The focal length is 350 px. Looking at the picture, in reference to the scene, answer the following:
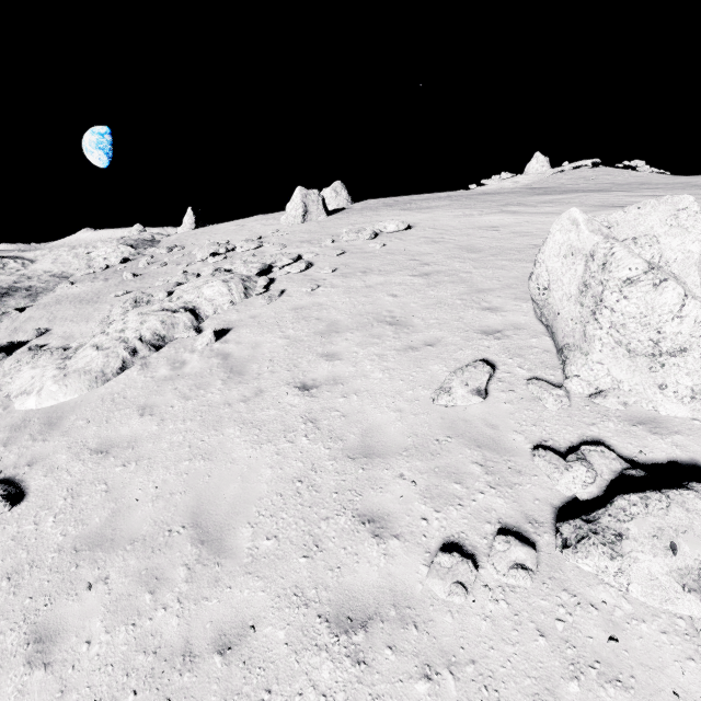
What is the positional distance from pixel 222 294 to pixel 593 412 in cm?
1098

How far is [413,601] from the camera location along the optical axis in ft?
12.6

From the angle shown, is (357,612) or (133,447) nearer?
(357,612)

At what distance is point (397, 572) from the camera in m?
4.11

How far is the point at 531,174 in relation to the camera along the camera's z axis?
4628 centimetres

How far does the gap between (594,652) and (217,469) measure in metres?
5.30

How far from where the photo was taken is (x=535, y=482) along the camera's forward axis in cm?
471

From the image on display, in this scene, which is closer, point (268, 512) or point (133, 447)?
point (268, 512)

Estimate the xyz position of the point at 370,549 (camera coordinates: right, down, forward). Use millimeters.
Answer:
(253, 2481, 4375)

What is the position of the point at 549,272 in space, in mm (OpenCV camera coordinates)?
(3640, -1434, 6418)

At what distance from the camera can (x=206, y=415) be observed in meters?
7.17

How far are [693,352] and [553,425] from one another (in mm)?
2052

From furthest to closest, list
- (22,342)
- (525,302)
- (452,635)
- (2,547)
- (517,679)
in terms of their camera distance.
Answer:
(22,342)
(525,302)
(2,547)
(452,635)
(517,679)

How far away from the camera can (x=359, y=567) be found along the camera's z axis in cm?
422

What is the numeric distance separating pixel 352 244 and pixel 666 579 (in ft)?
50.2

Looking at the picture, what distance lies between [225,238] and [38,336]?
46.1 ft

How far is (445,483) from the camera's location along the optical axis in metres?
4.94

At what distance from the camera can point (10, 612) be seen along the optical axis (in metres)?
4.52

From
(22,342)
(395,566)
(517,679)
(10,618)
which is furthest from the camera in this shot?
(22,342)

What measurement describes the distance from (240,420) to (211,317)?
231 inches

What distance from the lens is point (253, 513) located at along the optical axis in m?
5.10

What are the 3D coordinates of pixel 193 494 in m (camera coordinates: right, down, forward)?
(-2.50, 2.29, 5.57)

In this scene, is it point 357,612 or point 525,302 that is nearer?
point 357,612
